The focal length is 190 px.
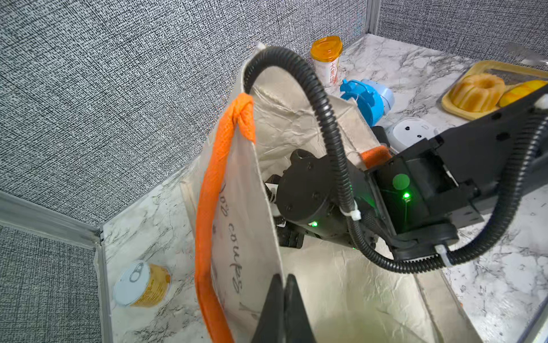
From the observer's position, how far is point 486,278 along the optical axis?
0.983ft

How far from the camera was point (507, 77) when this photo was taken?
480 mm

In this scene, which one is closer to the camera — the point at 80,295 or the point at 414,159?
the point at 414,159

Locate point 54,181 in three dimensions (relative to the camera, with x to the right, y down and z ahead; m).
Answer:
(-0.530, 0.013, 0.448)

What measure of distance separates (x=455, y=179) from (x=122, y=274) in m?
0.527

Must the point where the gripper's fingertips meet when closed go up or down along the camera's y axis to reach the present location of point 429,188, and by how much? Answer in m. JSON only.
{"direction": "up", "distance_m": 0.041}

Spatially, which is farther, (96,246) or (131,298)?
(96,246)

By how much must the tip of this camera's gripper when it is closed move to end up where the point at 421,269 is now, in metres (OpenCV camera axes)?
(0.108, 0.016, 0.050)

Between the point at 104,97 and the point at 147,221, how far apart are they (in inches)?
11.37

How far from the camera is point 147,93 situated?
470mm

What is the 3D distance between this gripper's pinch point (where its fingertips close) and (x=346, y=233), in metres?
0.097

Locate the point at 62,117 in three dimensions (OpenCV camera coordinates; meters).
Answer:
(-0.458, -0.114, 0.403)

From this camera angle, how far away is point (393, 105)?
52.1cm

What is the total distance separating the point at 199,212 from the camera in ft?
0.412

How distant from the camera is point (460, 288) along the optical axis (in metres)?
0.300

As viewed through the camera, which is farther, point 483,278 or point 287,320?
point 483,278

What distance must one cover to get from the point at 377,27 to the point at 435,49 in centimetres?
22.6

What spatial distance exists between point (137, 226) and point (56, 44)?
0.383 meters

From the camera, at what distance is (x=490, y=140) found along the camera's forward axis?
135mm

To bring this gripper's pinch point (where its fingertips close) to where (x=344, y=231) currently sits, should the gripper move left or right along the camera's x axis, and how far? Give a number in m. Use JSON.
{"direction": "right", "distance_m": 0.057}

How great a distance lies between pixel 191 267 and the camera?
41.2 cm

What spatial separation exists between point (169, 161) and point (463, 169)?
0.651m

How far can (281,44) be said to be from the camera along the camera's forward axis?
0.612m

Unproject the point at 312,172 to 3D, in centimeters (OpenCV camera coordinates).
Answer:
(2.6, -0.2, 15.3)

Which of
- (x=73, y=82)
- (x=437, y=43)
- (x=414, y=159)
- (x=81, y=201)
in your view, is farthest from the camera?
(x=437, y=43)

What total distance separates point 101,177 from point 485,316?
82.4 cm

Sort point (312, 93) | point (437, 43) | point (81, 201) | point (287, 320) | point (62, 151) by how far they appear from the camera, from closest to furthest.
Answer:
point (287, 320), point (312, 93), point (62, 151), point (81, 201), point (437, 43)
